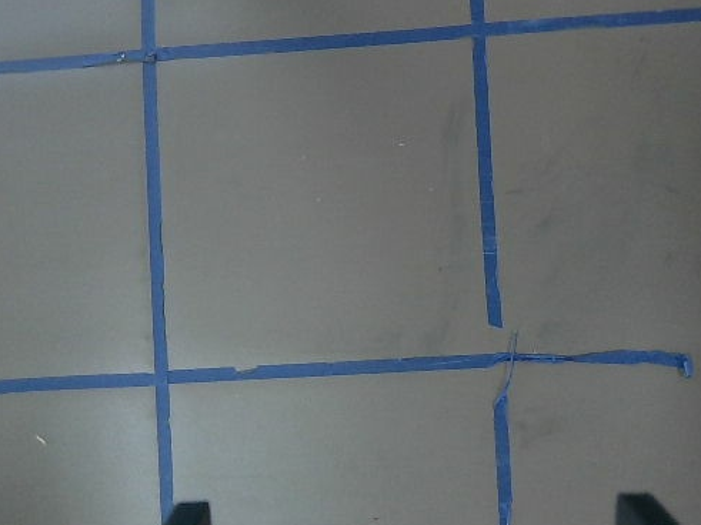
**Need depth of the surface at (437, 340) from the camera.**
478 millimeters

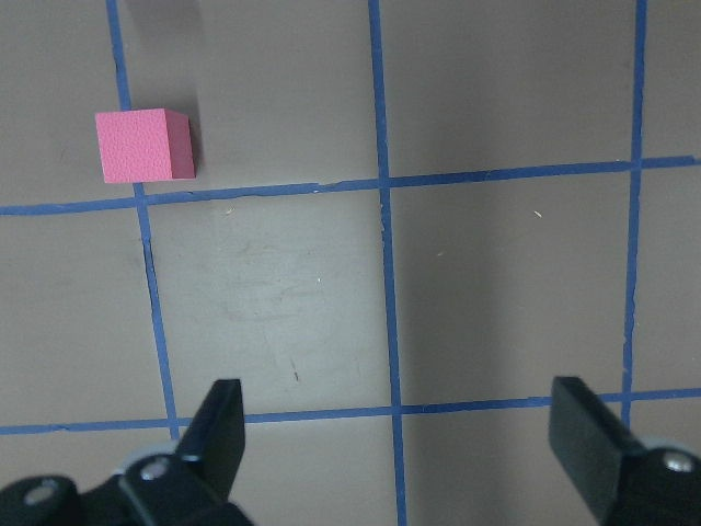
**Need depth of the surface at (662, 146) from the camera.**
483 millimeters

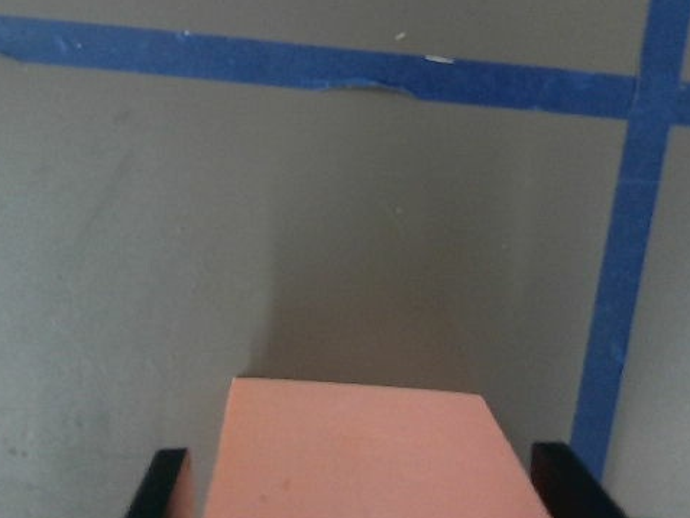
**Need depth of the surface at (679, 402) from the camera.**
176 millimeters

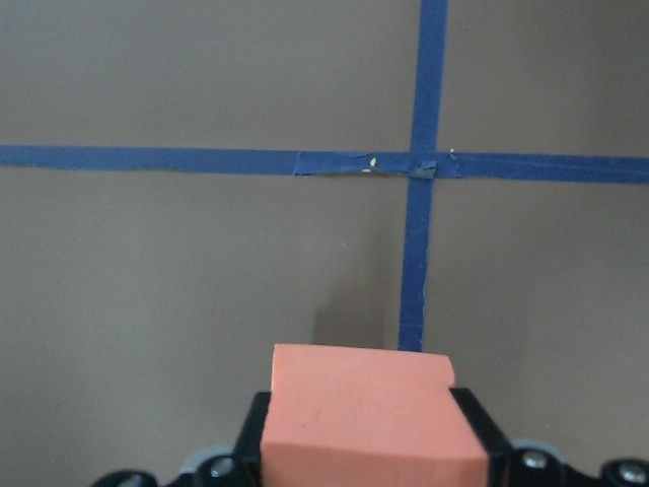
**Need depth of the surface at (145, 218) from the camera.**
201 millimeters

